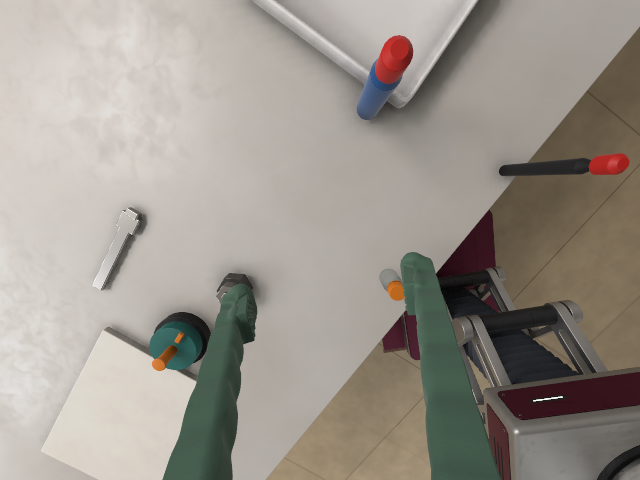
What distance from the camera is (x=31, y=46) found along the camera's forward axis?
345 mm

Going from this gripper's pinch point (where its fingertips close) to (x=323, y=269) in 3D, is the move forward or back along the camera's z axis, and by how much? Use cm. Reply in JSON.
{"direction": "forward", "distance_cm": 23.4}

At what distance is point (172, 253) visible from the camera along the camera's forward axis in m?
0.406

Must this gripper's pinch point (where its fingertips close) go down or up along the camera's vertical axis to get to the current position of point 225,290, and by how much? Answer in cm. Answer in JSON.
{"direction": "down", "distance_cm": 4.4}

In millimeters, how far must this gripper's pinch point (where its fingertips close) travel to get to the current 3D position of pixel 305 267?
236

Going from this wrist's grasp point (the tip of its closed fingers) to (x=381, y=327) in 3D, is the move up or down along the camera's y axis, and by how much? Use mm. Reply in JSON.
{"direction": "down", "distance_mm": 115}

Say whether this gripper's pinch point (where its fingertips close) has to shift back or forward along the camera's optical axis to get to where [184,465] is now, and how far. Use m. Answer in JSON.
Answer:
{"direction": "back", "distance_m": 0.110}

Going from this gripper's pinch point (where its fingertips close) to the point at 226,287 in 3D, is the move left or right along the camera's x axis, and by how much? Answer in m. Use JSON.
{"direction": "left", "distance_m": 0.141}

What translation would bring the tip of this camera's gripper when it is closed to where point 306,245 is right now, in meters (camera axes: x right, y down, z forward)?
(-0.025, -0.021, 0.226)

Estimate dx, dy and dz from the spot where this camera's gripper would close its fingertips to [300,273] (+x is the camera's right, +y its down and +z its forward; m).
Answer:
(-0.036, 0.023, 0.236)

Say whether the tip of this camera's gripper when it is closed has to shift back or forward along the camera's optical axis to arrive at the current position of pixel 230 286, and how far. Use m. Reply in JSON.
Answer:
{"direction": "forward", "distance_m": 0.204}

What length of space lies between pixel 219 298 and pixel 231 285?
0.085 ft

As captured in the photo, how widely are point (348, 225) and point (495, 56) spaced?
0.290 m

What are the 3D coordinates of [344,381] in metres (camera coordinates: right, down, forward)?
(0.043, 0.249, 0.450)

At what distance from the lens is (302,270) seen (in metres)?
0.406

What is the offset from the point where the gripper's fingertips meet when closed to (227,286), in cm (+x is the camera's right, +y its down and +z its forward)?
(-14.0, 3.8, 20.3)

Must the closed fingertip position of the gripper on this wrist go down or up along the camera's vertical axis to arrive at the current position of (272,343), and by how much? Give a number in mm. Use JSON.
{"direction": "down", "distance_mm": 147}

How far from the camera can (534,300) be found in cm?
132.5

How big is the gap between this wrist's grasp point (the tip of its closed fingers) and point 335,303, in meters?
0.258
